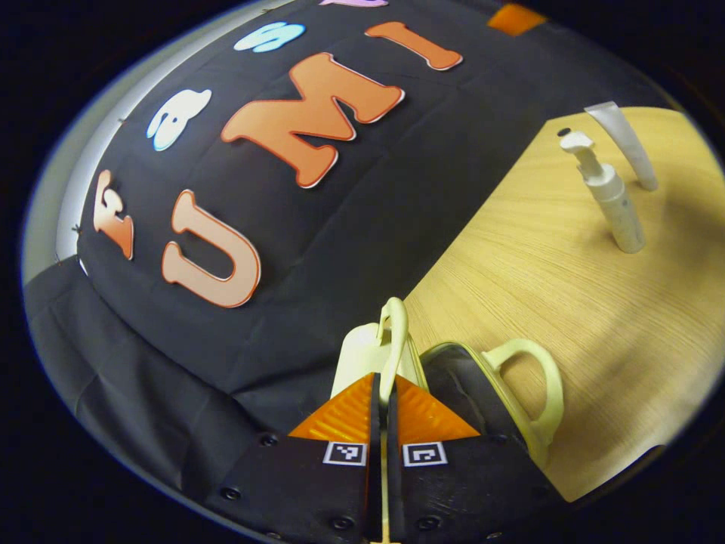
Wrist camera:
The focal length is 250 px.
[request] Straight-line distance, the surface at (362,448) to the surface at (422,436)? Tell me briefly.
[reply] 1.0 inches
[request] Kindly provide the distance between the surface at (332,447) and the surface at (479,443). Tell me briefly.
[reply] Estimated: 2.0 inches.
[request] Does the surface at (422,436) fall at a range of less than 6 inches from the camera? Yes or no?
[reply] Yes.
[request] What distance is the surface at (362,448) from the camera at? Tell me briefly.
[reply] Approximately 2.4 inches.
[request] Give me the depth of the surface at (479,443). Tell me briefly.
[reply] Depth: 2.2 inches.
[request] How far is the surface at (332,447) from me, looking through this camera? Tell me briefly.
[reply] Looks like 2.4 inches.
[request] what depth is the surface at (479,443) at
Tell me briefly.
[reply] The depth is 2.2 inches.
